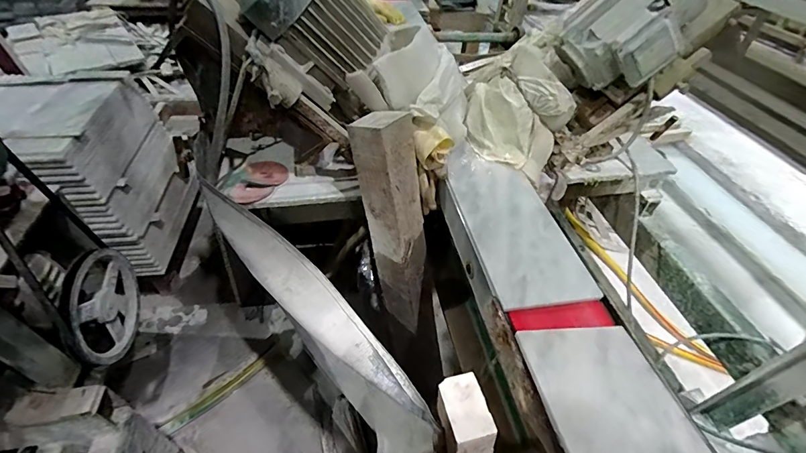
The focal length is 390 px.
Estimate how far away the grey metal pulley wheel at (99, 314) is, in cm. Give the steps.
Edge pixels: (99, 248), (99, 366)
Actual span ≈ 21.0 cm
Span in pixels = 366 - 248 = 118 px
Depth = focal length × actual span / span in pixels = 390 × 21.0 / 118 = 69.4 cm
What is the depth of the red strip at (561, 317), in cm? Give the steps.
Edge pixels: (507, 317), (609, 312)
Actual span ≈ 14.2 cm
Span in pixels = √((609 - 507)² + (317 - 312)²) = 102 px
Depth = focal length × actual span / span in pixels = 390 × 14.2 / 102 = 54.3 cm
